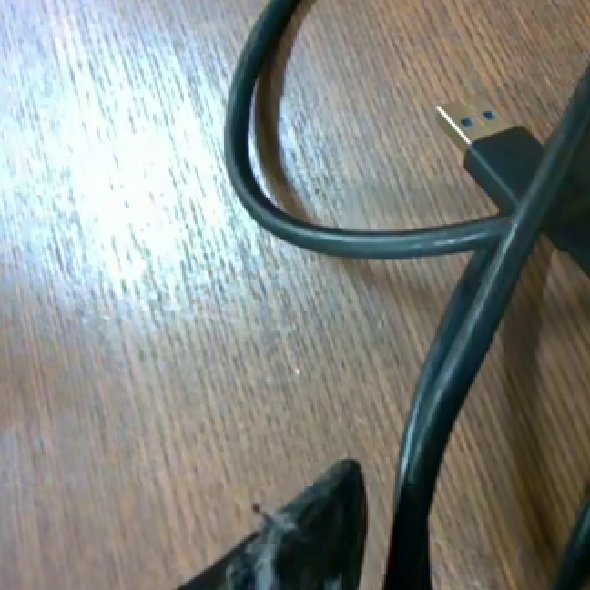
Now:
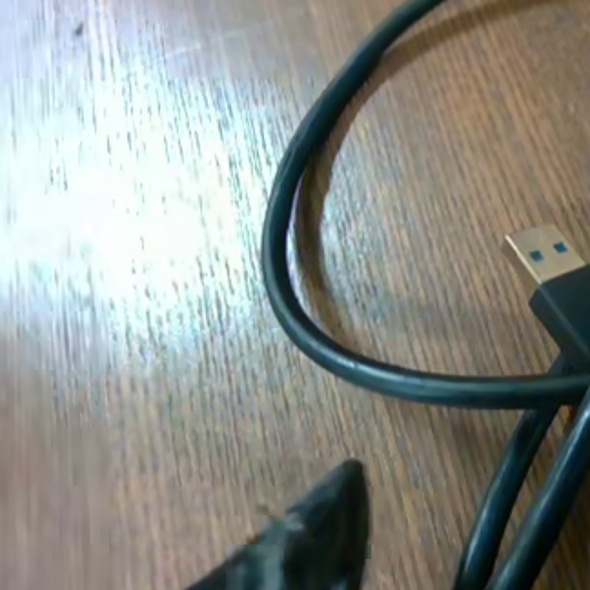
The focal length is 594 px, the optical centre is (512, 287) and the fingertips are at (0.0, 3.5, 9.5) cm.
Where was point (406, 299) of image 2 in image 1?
[361, 184]
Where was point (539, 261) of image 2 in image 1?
[469, 126]
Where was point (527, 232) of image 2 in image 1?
[459, 104]
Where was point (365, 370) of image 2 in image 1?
[322, 237]
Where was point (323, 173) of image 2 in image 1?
[276, 79]
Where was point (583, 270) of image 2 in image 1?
[510, 131]
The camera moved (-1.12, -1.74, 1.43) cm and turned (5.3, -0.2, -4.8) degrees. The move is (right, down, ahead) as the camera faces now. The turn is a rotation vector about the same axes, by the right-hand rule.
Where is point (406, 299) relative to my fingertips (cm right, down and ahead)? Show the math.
Same point in image 1: (361, 184)
Lens distortion: small
Without the rotation = (361, 184) rotated by (-5.3, 0.2, 4.8) degrees = (372, 228)
Parallax in y = 228 − 299 = -71 px
Pixels from centre = 228 − 287 = -59 px
Depth = (focal length × move down − pixels from centre × move ahead) / parallax = (594 × (-1.74) − (-59) × 1.43) / (-71) = (-1033.56 − (-84.37)) / (-71) = -949.19 / (-71) = 13.4 cm
Right of the camera = (x − centre x) × depth / focal length = (406 − 512) × 13.4 / 594 = -2.4 cm
Down from the camera = (y − centre y) × depth / focal length = (299 − 287) × 13.4 / 594 = 0.3 cm
From the fingertips = (right, down, depth) − fingertips = (-2.4, 0.3, 13.4) − (0.0, 3.5, 9.5) = (-2.4, -3.2, 3.9) cm
Between the fingers? no
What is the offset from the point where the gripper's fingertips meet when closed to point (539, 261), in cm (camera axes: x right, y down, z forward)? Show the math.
Same point in image 1: (469, 126)
Lens distortion: small
Without the rotation = (469, 126) rotated by (-5.3, 0.2, 4.8) degrees = (483, 181)
Parallax in y = 181 − 261 = -80 px
Pixels from centre = 181 − 287 = -106 px
Depth = (focal length × move down − pixels from centre × move ahead) / parallax = (594 × (-1.74) − (-106) × 1.43) / (-80) = (-1033.56 − (-151.58)) / (-80) = -881.98 / (-80) = 11.0 cm
Right of the camera = (x − centre x) × depth / focal length = (539 − 512) × 11.0 / 594 = 0.5 cm
Down from the camera = (y − centre y) × depth / focal length = (261 − 287) × 11.0 / 594 = -0.5 cm
From the fingertips = (right, down, depth) − fingertips = (0.5, -0.5, 11.0) − (0.0, 3.5, 9.5) = (0.5, -4.0, 1.5) cm
Between the fingers? no
